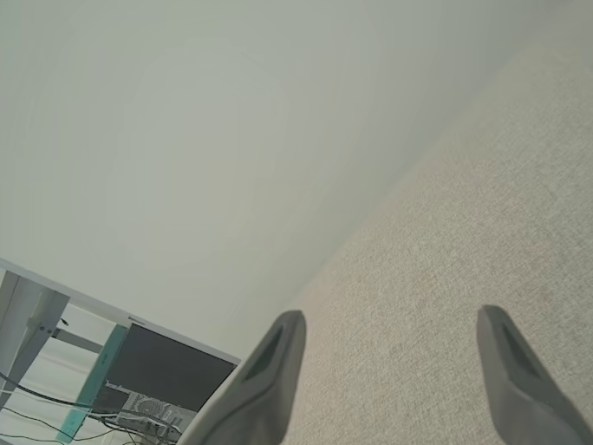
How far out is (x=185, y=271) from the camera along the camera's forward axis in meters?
0.91

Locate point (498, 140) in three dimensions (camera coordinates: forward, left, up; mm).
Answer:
(299, -146, 61)

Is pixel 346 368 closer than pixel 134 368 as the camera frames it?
Yes

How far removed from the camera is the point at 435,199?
1.087 ft

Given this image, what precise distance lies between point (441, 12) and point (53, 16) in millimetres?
535

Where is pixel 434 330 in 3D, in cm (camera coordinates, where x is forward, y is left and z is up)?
(23.9, -8.1, -6.3)

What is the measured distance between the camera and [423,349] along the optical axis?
0.782 feet

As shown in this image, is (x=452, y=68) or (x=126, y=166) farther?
(x=126, y=166)

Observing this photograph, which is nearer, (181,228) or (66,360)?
(181,228)

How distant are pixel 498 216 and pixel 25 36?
2.365ft

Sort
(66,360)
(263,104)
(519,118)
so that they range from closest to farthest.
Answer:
(519,118) < (263,104) < (66,360)

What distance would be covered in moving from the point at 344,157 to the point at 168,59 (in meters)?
0.29

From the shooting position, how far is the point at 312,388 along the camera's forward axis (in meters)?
0.33

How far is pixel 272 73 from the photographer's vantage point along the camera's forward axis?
0.69m

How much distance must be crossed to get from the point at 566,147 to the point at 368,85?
0.48m

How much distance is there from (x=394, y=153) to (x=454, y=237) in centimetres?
47.4

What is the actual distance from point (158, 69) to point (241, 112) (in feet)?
0.42

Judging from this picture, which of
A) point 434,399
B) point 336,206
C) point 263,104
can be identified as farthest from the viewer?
point 336,206

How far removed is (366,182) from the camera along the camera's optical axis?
763mm

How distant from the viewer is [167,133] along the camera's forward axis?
2.508 feet

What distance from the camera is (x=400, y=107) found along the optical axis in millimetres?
690

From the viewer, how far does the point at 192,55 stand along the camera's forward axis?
2.290 feet

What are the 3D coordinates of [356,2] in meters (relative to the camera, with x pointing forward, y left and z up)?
(0.632, -0.086, 0.304)
